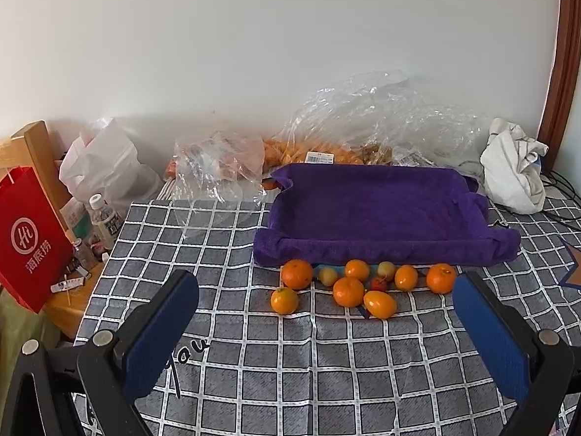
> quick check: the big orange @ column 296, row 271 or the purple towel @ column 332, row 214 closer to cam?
the big orange
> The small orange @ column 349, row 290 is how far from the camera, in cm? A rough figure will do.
35 cm
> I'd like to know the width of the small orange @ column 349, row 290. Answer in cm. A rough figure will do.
4 cm
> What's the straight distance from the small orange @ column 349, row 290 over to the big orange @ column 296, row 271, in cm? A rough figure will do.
7 cm
